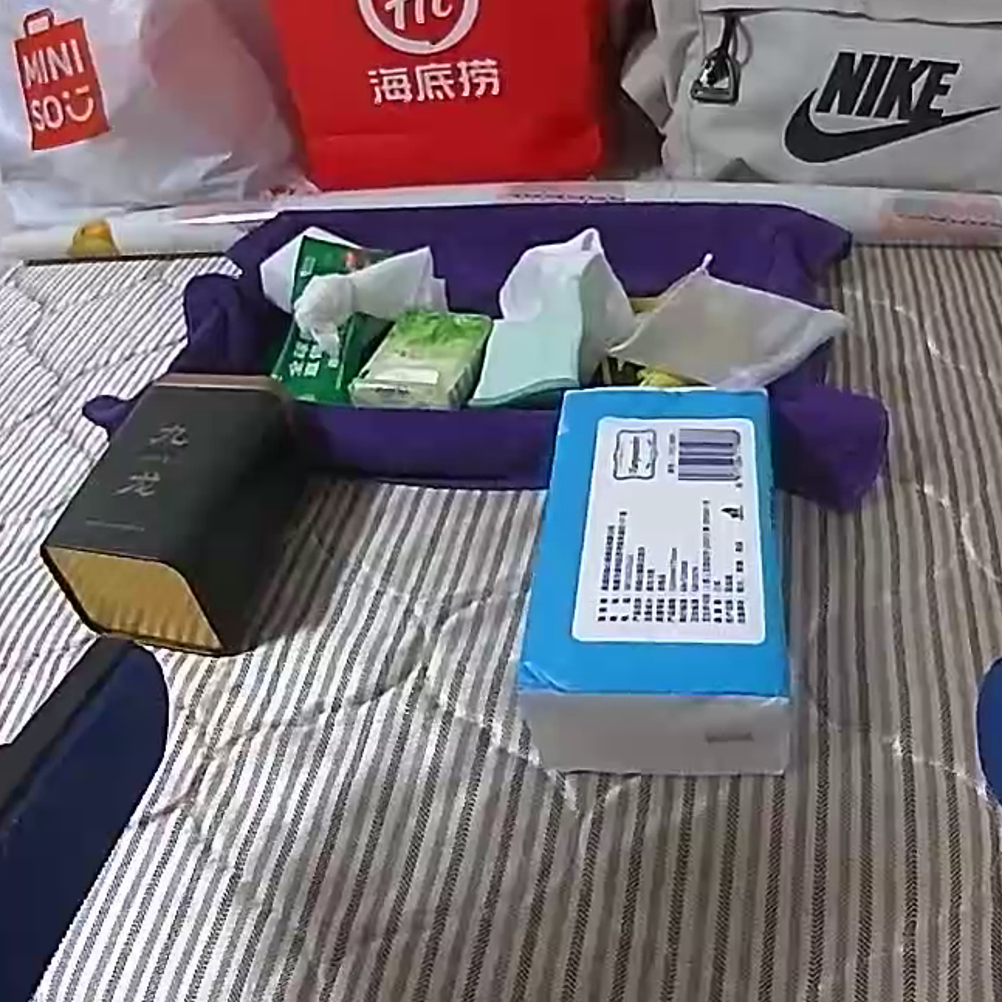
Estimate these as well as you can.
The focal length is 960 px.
Q: The blue tissue pack or the grey pouch: which is more compact in the real world?
A. the grey pouch
B. the blue tissue pack
A: B
Q: If the robot picked up the blue tissue pack, would it need to carry it left or right to reach the purple cloth tray at 826,434?
A. left
B. right
A: B
Q: Hey, can you tell me whether the grey pouch is closer to the camera or farther from it than the blue tissue pack?
A. farther
B. closer
A: A
Q: Determine whether the purple cloth tray at 826,434 is down or up from the blue tissue pack in the image.
A. up
B. down
A: A
Q: To be horizontally centred in the wrist-camera photo, does the grey pouch need to move right or left?
A. left
B. right
A: A
Q: Image question: is the purple cloth tray at 826,434 up or down from the grey pouch?
A. down
B. up
A: A
